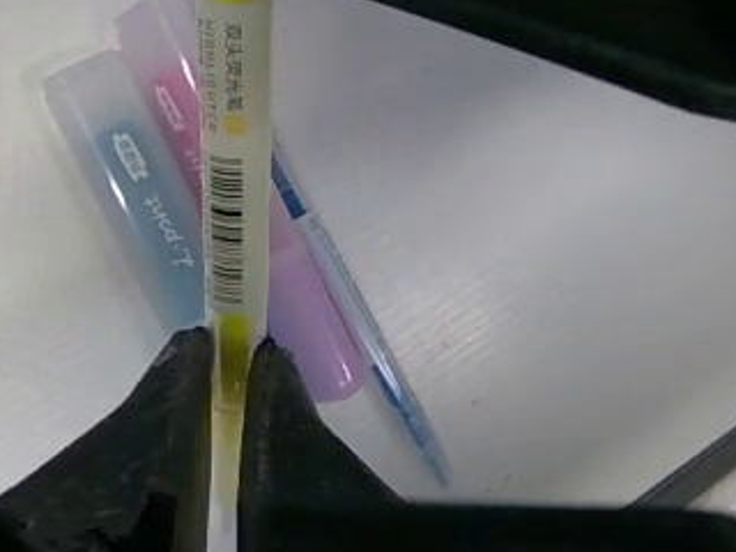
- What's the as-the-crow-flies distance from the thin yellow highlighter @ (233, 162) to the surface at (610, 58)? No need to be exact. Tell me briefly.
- Around 0.05m, point to point.
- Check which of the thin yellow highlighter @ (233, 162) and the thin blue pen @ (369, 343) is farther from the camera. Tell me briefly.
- The thin blue pen.
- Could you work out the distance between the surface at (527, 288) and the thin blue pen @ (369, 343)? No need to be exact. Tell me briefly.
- About 0.06m, straight-line.
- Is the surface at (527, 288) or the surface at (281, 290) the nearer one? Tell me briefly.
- The surface at (281, 290), by the look of it.
